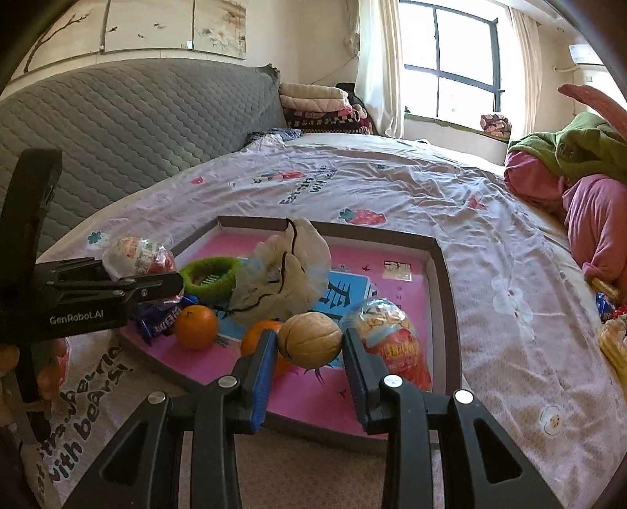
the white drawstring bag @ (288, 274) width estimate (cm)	9.6
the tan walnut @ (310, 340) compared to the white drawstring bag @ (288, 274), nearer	tan walnut
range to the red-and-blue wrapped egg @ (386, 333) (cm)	12.5
